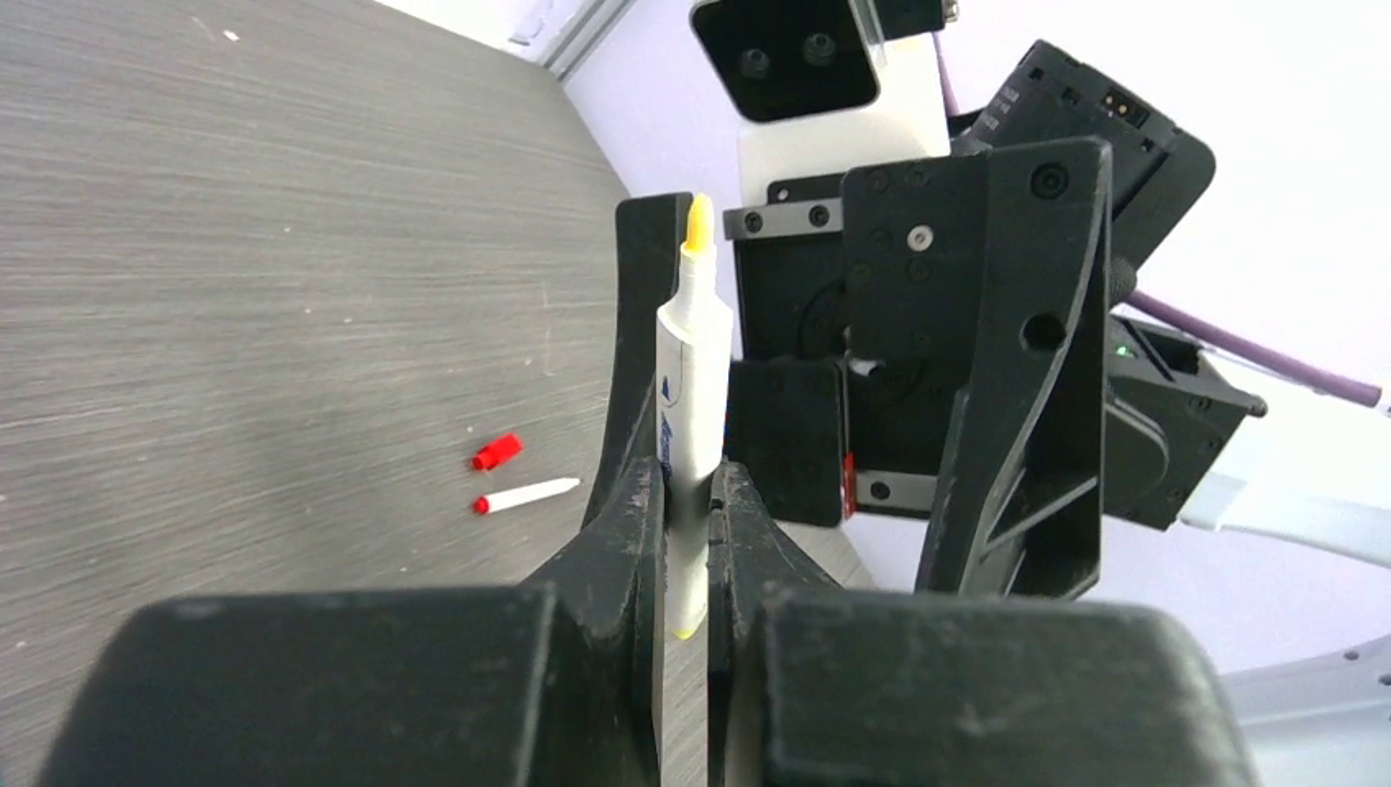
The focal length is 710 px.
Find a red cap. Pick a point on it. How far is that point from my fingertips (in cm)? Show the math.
Where the fingertips would meet: pixel (683, 483), depth ≈ 14.9 cm
Red cap: pixel (494, 454), depth ≈ 41.1 cm
Ahead = object depth - fingertip depth = 41.1 - 14.9 = 26.2 cm
Right of the fingertips ≈ -11.4 cm
Down from the fingertips ≈ 1.5 cm
Total distance = sqrt(ahead^2 + right^2 + down^2) = sqrt(26.2^2 + (-11.4)^2 + 1.5^2) = 28.6 cm
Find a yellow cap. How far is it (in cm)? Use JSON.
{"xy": [697, 245], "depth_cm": 11.0}
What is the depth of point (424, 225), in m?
0.49
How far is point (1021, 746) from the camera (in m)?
0.03
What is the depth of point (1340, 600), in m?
0.55
